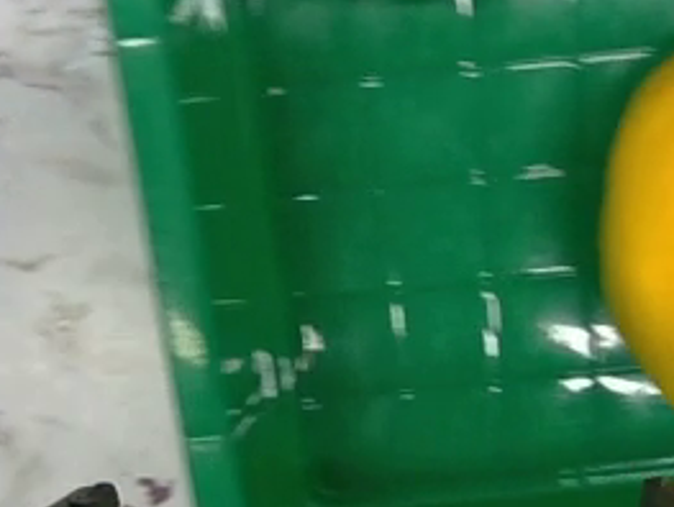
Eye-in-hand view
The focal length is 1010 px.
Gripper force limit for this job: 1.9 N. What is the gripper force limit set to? The gripper force limit is 1.9 N.
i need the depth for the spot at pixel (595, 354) 26.6 cm
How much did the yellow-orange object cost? Can't tell from the photo.
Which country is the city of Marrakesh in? Marrakesh is in Morocco.
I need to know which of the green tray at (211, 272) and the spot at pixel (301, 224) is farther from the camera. The spot at pixel (301, 224)
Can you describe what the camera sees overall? A shiny green surface with a raised edge and a grid of faint lines fills most of the view, with bright reflections on it. A smooth yellow-orange rounded object comes in from the right side. On the left is a pale, marble-like surface with darker streaks.
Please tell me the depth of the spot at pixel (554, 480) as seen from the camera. 27.2 cm
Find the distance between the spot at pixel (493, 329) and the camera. 26.6 cm
